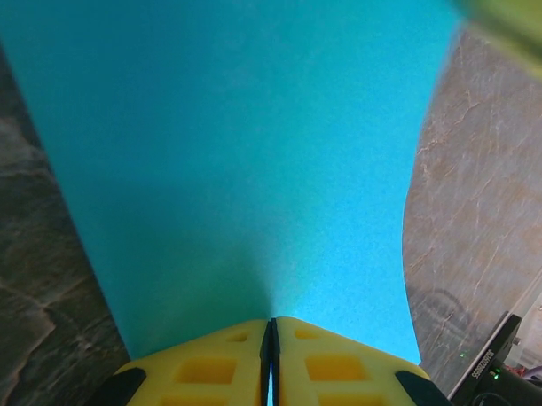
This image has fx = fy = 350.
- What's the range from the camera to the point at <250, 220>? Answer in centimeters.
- Around 7.7 centimeters.
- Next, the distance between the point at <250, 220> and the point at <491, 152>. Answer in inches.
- Around 5.8 inches.
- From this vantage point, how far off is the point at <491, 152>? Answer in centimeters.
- Around 16.9 centimeters.
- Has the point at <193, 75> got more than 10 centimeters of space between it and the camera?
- No.
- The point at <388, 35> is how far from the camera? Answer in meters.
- Around 0.087 meters.
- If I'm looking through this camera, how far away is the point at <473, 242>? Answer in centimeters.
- Around 20.0 centimeters.
